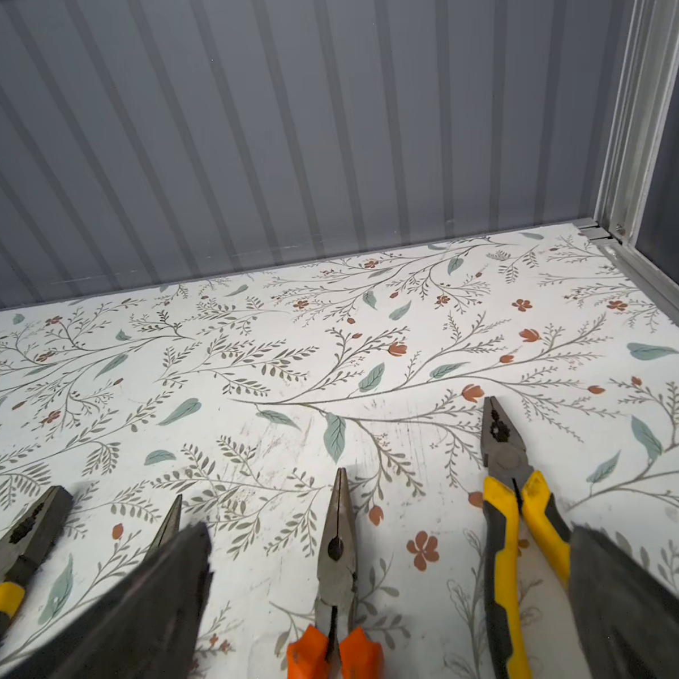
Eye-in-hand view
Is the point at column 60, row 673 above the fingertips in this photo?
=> No.
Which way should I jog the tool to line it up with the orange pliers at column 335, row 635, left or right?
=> Should be left.
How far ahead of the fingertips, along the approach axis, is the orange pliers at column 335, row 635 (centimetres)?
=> 2.9 centimetres forward.
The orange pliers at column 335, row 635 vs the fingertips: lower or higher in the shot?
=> In the shot, the orange pliers at column 335, row 635 appears lower than the fingertips.
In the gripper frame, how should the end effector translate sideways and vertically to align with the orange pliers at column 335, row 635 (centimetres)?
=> To center the orange pliers at column 335, row 635 on the tool axis, the gripper moves 2.5 centimetres to the left and 9.3 centimetres down.
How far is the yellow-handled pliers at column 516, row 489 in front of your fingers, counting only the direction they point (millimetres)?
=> Roughly 80 millimetres.
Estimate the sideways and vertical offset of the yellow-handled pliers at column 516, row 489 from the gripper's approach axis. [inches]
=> It's 2.5 inches to the right and 2.7 inches down.
